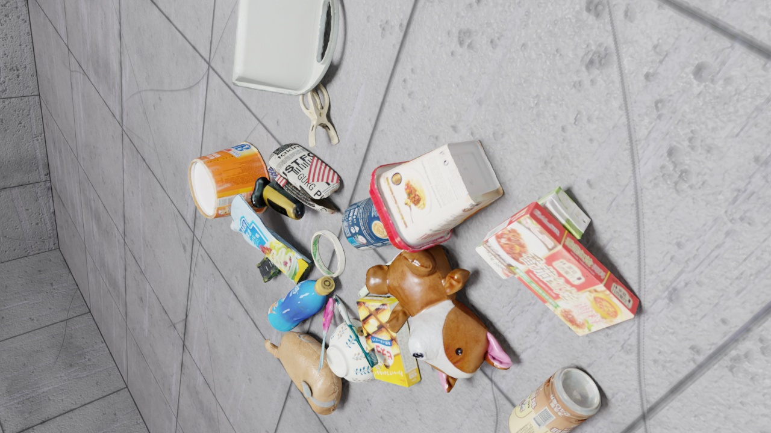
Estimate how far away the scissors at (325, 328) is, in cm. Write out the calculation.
Edge pixels: (331, 297), (320, 370)
Actual span across the view ~ 13.3 cm
Span in pixels = sqrt((331 - 320)**2 + (370 - 297)**2) = 74 px
Focal length ~ 550 px
Depth = focal length * actual span / span in pixels = 550 * 13.3 / 74 = 98.9 cm
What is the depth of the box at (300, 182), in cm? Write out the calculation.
Edge pixels: (269, 159), (337, 211)
Actual span across the view ~ 14.6 cm
Span in pixels = sqrt((337 - 269)**2 + (211 - 159)**2) = 86 px
Depth = focal length * actual span / span in pixels = 550 * 14.6 / 86 = 93.4 cm
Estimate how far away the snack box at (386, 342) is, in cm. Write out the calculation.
Edge pixels: (375, 295), (398, 385)
Actual span across the view ~ 14.9 cm
Span in pixels = sqrt((398 - 375)**2 + (385 - 295)**2) = 93 px
Depth = focal length * actual span / span in pixels = 550 * 14.9 / 93 = 88.1 cm
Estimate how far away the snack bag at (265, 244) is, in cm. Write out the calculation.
Edge pixels: (231, 206), (304, 276)
Actual span across the view ~ 19.1 cm
Span in pixels = sqrt((304 - 231)**2 + (276 - 206)**2) = 101 px
Depth = focal length * actual span / span in pixels = 550 * 19.1 / 101 = 104.0 cm
